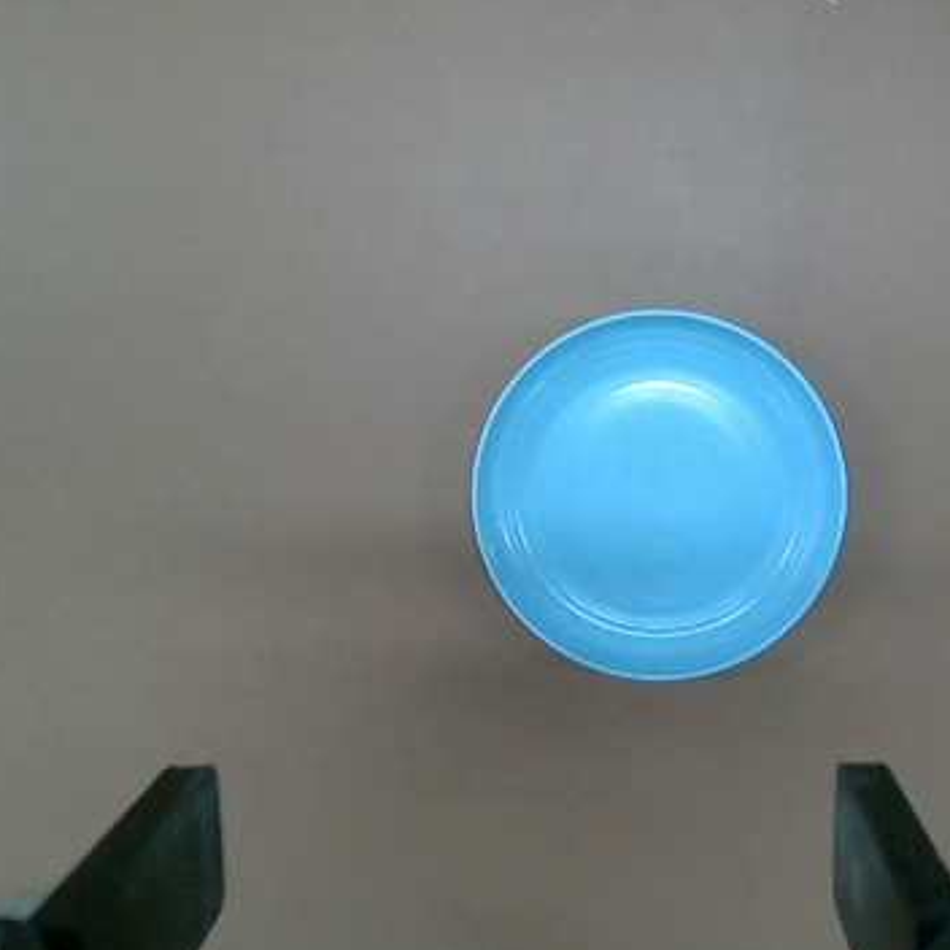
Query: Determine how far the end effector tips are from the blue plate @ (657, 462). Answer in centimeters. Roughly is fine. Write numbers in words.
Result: Forty-one centimetres.
